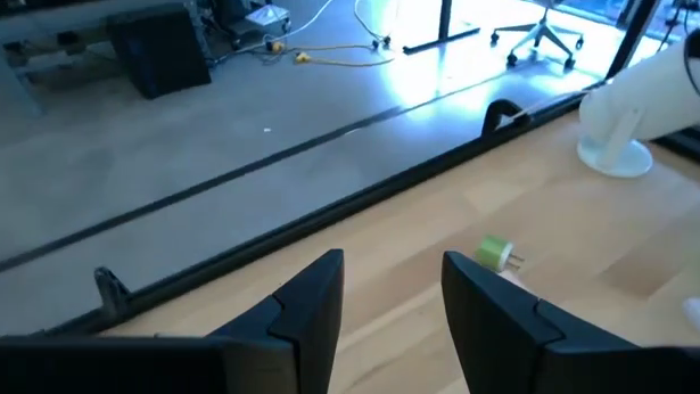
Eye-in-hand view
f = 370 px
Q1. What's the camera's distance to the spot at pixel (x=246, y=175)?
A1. Approximately 191.6 cm

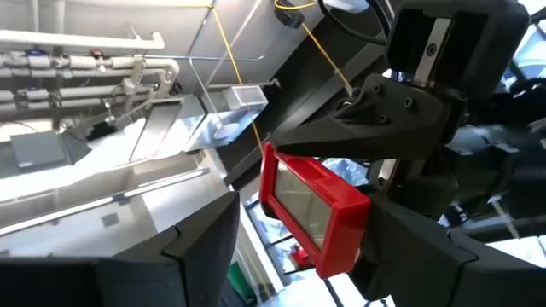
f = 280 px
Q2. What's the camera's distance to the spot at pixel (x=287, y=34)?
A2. Approximately 331.3 cm

